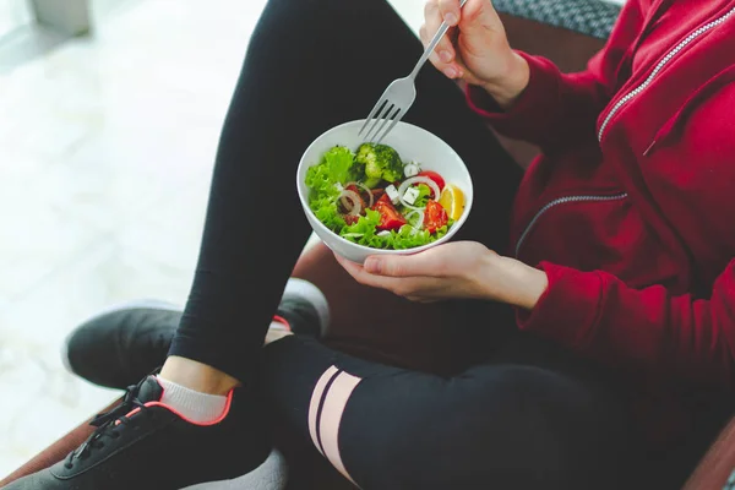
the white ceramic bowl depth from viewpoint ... 89.7cm.
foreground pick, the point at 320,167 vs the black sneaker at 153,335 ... The point at 320,167.
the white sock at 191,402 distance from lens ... 86.5cm.
